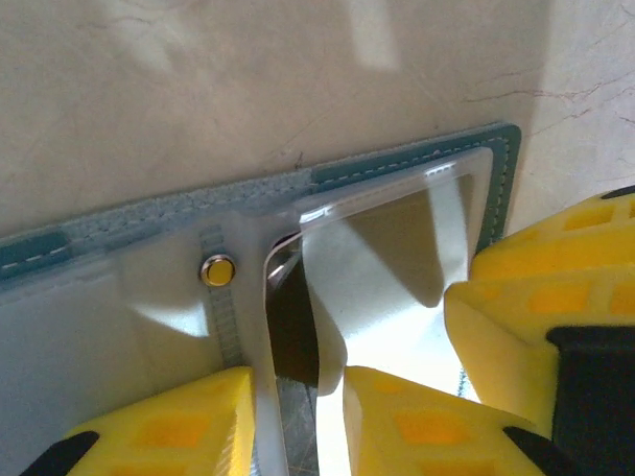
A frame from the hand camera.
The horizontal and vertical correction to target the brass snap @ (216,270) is 0.6 inches left and 1.4 inches up.
